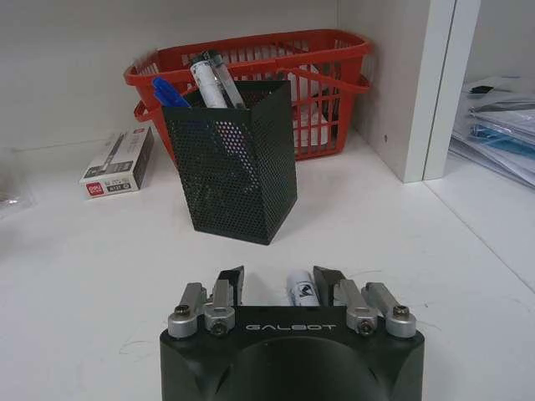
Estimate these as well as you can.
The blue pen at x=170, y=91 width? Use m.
approximately 0.014 m
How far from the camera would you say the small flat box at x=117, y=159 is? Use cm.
approximately 37.6 cm
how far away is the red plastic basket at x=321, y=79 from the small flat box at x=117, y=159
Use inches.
approximately 9.6 in
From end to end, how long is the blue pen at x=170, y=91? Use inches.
approximately 0.9 in
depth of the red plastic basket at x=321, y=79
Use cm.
approximately 30.2 cm
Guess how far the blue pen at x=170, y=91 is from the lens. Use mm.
approximately 221 mm
